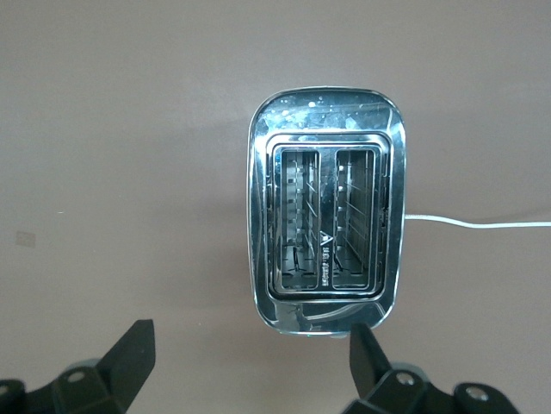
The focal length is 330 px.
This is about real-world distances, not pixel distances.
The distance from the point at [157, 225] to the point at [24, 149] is 23 cm.
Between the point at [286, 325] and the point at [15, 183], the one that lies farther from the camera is the point at [15, 183].
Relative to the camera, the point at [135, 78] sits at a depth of 48 cm.
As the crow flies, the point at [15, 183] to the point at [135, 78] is 25 cm.
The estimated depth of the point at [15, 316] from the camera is 54 cm.
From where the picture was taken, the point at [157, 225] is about 51 cm away.
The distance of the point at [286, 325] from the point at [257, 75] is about 34 cm.
